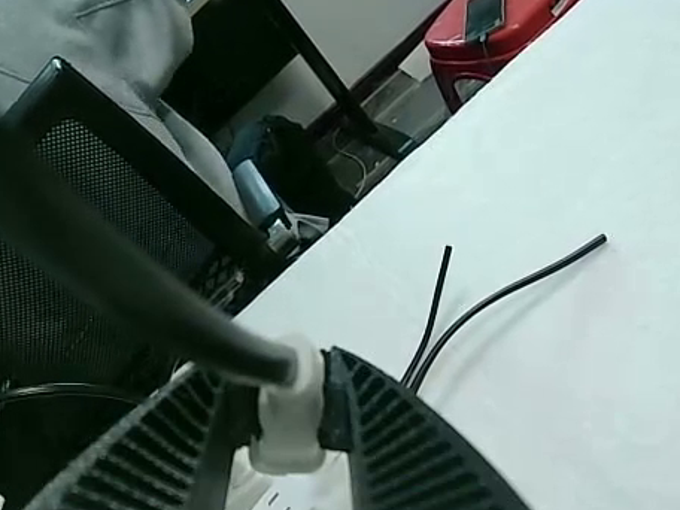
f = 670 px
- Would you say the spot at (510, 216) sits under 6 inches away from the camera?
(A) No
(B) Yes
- (A)
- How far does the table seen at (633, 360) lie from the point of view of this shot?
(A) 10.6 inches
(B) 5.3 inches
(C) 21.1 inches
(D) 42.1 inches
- (A)
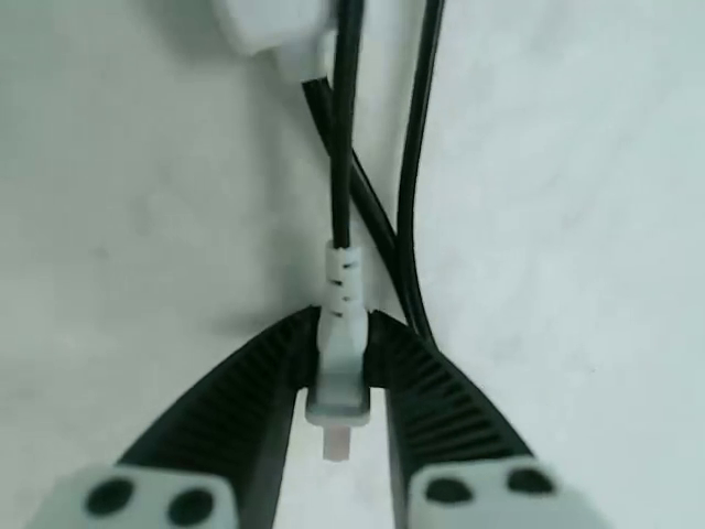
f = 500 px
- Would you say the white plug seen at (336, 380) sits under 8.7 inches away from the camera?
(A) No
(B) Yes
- (B)
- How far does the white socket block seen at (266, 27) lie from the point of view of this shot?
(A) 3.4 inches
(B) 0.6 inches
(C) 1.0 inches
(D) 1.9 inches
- (A)
